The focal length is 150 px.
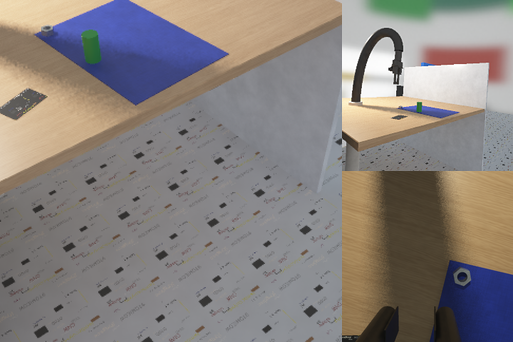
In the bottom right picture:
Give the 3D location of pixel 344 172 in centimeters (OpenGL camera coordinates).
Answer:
(-13.0, 13.2, -24.6)

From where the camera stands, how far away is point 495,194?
0.23m

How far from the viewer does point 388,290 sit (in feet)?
0.86

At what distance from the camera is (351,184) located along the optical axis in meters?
0.25

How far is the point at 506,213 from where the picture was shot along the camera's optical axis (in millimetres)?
235

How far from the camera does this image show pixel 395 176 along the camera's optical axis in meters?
0.24

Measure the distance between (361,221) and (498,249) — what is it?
22.8cm

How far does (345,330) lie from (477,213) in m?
0.30

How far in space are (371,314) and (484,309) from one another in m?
0.20

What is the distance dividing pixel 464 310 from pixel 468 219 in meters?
0.15

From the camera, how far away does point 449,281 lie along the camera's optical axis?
25.2cm

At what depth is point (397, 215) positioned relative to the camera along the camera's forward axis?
0.814 feet

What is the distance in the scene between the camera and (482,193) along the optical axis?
0.23 meters

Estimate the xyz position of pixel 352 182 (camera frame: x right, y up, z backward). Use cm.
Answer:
(-11.9, 11.7, -24.7)

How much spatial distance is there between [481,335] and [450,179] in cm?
26.6

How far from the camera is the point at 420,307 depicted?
10.35 inches

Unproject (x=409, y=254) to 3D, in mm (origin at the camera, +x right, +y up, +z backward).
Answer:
(-30, 4, -254)
